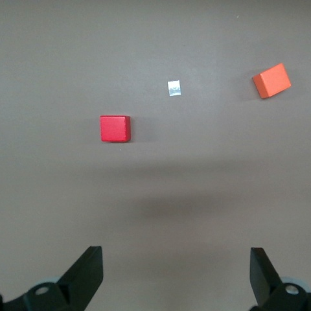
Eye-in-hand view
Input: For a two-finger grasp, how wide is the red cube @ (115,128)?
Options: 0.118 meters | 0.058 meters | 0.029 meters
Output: 0.058 meters
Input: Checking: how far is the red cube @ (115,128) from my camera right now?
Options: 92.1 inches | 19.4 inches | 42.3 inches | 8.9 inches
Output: 19.4 inches
